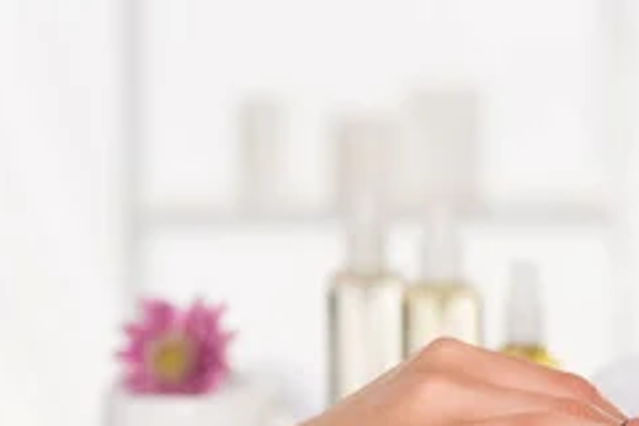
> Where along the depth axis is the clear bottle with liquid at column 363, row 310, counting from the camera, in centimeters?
175.1 cm from the camera.
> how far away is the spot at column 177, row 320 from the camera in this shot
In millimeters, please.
1617 mm from the camera.
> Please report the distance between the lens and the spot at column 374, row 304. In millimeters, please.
About 1750 mm from the camera.
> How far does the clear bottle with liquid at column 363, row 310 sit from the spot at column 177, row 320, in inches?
6.3 in
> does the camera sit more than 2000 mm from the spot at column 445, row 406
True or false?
False
